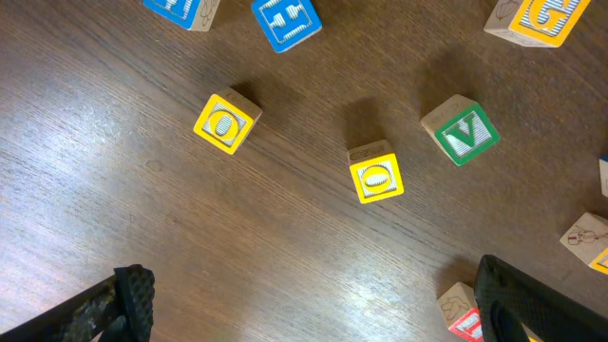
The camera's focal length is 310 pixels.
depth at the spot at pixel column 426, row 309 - 11.2 inches
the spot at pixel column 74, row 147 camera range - 9.7 inches
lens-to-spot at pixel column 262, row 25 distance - 6.8 inches
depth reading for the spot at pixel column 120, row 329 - 3.1 inches
